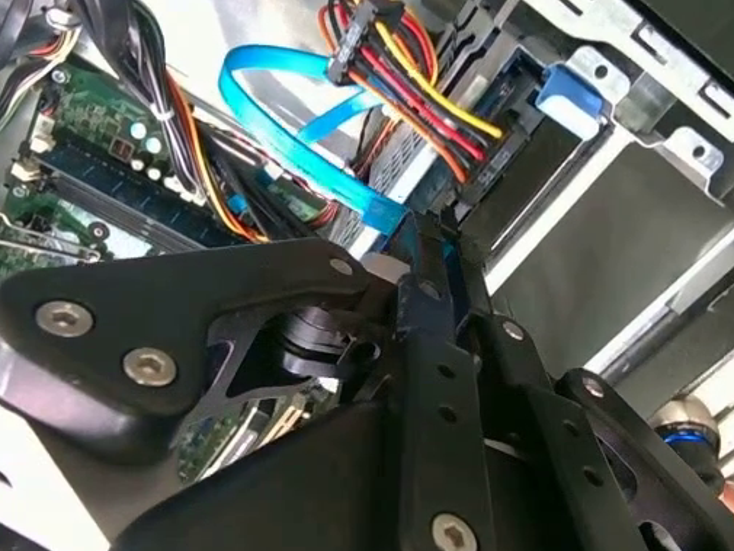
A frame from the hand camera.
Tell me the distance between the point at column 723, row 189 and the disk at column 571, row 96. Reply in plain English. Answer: Roughly 48 mm.
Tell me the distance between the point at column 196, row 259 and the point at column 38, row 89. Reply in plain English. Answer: Roughly 253 mm.
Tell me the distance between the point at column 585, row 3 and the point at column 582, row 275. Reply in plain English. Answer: Roughly 141 mm.
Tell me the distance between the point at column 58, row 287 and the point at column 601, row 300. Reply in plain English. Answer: Roughly 186 mm.
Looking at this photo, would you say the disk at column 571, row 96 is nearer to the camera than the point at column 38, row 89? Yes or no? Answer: yes
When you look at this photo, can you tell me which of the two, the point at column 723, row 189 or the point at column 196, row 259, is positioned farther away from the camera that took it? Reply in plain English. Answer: The point at column 723, row 189 is the more distant one.
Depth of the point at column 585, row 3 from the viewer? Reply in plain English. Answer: 123 mm, roughly.
